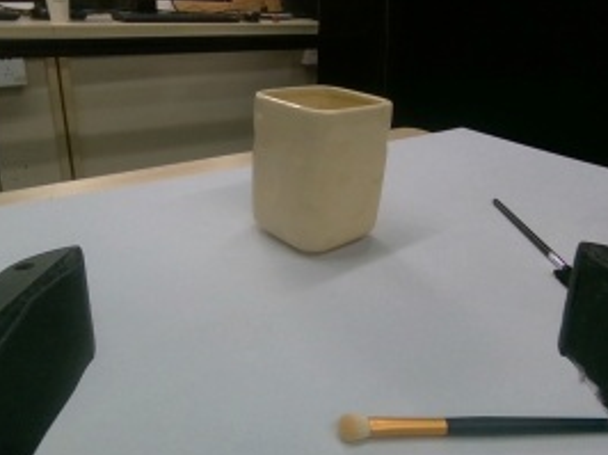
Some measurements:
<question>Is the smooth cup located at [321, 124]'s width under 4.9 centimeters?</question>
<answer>no</answer>
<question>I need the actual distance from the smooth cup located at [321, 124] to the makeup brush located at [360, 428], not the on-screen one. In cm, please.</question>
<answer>around 19.0 centimeters</answer>
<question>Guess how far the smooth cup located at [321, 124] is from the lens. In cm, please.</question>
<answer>around 32.6 centimeters</answer>
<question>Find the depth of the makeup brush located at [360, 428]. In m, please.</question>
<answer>around 0.223 meters</answer>
